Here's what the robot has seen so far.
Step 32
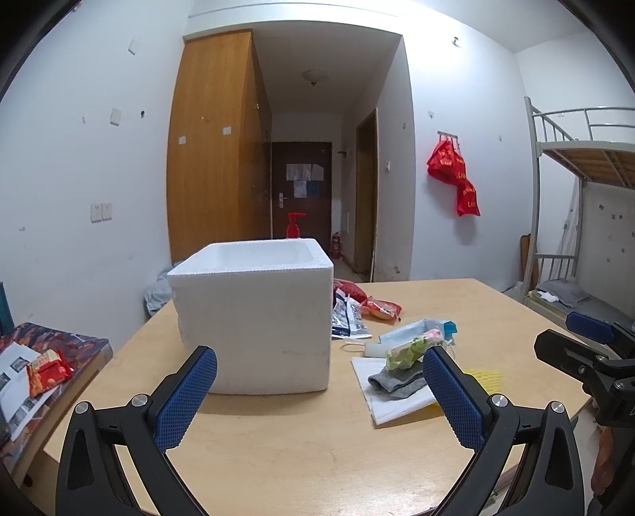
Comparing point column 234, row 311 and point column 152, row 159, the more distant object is point column 152, row 159.
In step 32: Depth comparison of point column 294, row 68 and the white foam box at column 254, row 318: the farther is point column 294, row 68.
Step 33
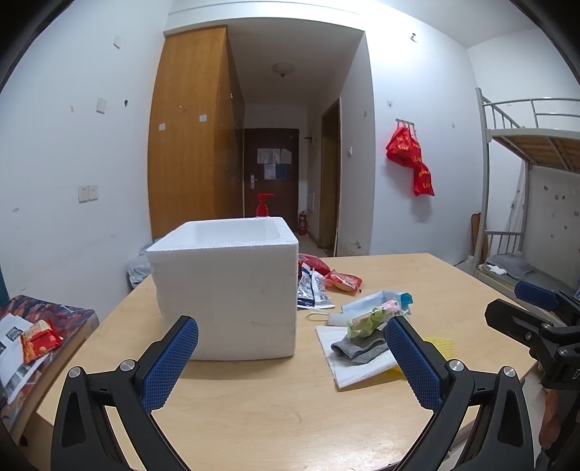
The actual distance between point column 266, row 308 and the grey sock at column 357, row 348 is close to thirteen centimetres.
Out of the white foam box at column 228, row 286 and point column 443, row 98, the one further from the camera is point column 443, row 98.
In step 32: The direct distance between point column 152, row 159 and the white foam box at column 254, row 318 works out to one hundred sixty-eight centimetres.
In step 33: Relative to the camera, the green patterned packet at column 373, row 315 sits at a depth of twenty-seven centimetres.
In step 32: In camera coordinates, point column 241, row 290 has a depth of twenty-three centimetres.
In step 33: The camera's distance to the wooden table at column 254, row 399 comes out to twenty-one centimetres.
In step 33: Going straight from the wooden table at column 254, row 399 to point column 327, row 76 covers three hundred forty centimetres.
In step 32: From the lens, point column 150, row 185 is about one hundred twenty-eight centimetres away.
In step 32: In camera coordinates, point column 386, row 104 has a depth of one hundred eighty-seven centimetres.
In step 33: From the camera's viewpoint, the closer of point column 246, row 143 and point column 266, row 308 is point column 266, row 308.
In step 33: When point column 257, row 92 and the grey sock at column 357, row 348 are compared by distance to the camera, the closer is the grey sock at column 357, row 348.
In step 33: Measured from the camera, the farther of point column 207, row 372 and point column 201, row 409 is point column 207, row 372.
